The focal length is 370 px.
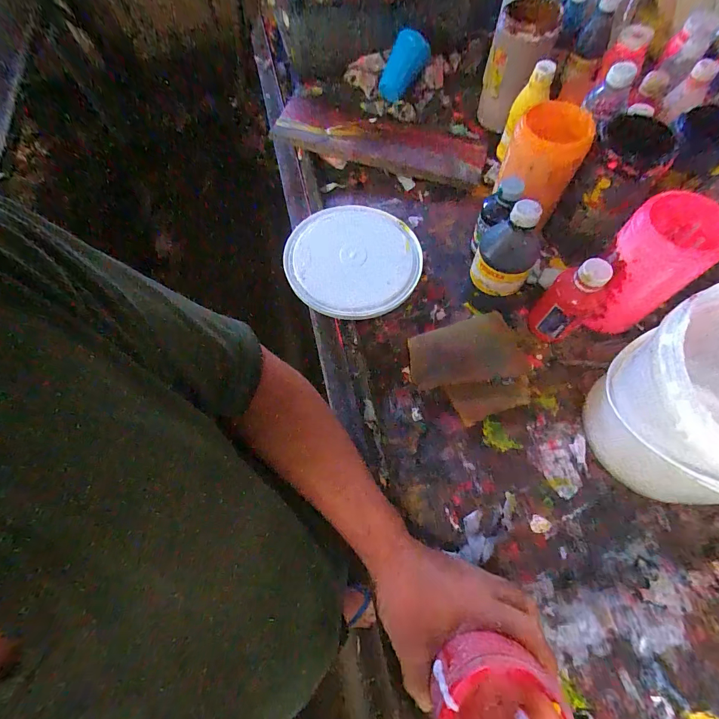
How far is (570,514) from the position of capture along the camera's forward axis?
429mm

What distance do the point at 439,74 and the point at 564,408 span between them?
0.716m

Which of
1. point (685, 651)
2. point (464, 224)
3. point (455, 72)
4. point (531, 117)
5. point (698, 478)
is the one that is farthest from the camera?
point (455, 72)

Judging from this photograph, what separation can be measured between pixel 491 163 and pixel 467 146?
0.064 metres

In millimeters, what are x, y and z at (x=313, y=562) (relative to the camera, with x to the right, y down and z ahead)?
(-42, 185, 336)

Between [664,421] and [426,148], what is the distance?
1.899 feet

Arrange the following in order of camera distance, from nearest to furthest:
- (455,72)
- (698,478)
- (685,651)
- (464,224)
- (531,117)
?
1. (698,478)
2. (685,651)
3. (531,117)
4. (464,224)
5. (455,72)

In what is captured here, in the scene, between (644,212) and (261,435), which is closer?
(261,435)

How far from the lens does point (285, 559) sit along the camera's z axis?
0.333 meters

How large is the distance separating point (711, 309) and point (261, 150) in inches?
24.12

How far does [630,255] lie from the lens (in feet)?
1.354

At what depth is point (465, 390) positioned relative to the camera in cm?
48.6

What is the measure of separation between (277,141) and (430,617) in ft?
2.393

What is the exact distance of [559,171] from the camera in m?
0.468

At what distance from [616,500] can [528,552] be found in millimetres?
125

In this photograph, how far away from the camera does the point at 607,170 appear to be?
1.494 feet

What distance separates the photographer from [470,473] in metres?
0.455

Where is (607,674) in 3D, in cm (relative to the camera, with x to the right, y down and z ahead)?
(24.8, 31.5, 36.9)

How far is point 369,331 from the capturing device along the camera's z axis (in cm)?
54.0

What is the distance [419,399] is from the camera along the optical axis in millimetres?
491

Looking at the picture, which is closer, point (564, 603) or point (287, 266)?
point (564, 603)

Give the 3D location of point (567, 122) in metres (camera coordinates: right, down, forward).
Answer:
(0.248, -0.282, 0.439)

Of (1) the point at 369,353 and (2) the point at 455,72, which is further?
(2) the point at 455,72
